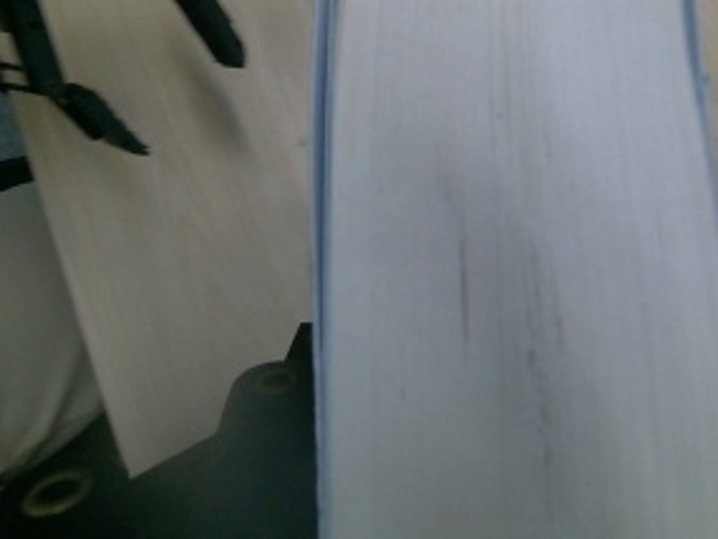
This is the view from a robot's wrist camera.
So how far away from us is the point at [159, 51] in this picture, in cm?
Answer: 35.5 cm
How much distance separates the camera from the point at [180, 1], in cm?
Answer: 28.2 cm
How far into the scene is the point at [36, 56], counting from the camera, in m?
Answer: 0.253 m
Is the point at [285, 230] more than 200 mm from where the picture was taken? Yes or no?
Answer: Yes
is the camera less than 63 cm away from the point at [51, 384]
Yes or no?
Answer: Yes
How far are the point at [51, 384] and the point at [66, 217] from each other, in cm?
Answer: 16.2 cm
